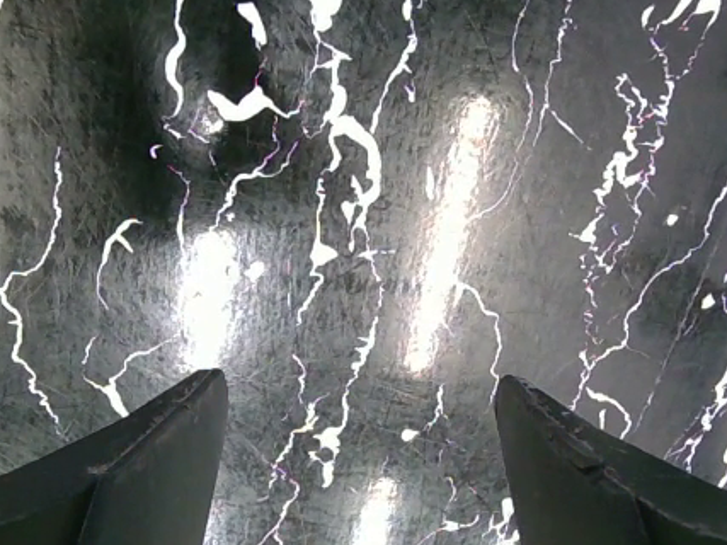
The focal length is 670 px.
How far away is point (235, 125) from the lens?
179mm

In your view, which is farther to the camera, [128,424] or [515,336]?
[515,336]

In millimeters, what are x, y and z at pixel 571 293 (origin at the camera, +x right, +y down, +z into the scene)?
(76, 8, 243)

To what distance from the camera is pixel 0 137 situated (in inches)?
6.34

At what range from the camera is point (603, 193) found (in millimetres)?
229

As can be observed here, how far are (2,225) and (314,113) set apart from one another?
0.09m

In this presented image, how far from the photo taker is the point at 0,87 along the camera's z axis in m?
0.16

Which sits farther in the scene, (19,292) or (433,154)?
(433,154)

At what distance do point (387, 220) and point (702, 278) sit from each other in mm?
142

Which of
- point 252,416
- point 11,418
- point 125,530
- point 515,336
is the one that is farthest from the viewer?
point 515,336

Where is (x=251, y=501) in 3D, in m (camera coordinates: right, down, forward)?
(-0.040, 0.081, 0.231)

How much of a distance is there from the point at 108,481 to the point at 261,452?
146mm

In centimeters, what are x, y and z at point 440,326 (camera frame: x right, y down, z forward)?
(2.6, 1.9, 22.8)

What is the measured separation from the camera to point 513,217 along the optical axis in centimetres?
22.0

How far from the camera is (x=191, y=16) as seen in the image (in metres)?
0.17

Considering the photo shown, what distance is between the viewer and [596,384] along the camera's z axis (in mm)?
267

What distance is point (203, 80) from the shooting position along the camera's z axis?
172mm

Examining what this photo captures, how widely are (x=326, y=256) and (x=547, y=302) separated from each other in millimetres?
88

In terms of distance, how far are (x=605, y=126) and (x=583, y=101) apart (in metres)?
0.01

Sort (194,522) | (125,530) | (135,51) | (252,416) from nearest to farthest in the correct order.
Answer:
(125,530), (194,522), (135,51), (252,416)

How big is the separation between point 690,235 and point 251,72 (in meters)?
0.18

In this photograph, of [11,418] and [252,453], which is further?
[252,453]

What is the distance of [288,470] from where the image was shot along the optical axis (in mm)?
231
